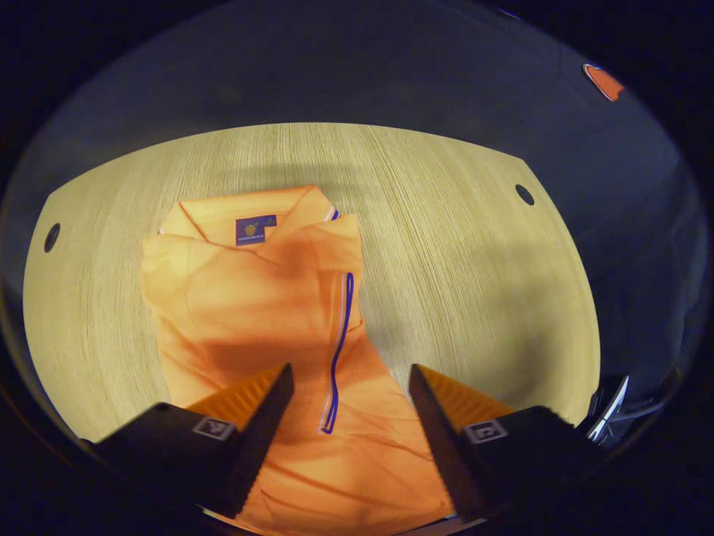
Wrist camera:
Query: Which object, the small blue label near (256, 230) or the wooden table near (472, 253), has more distance to the camera? Tell me briefly.
Result: That would be the wooden table.
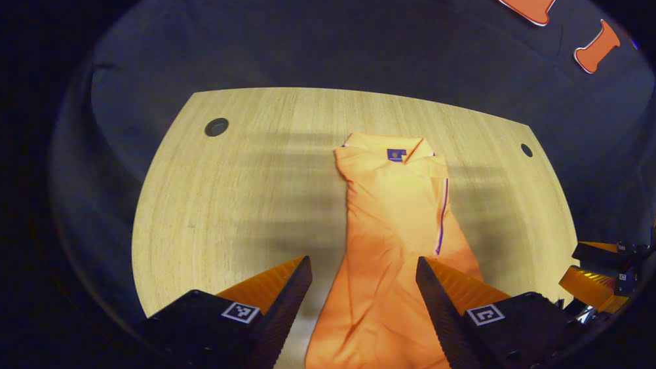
Query: Which object, the point at (333, 260) or the wooden table near (239, 185), has more distance to the camera? Tell me briefly.
Result: That would be the wooden table near (239, 185).
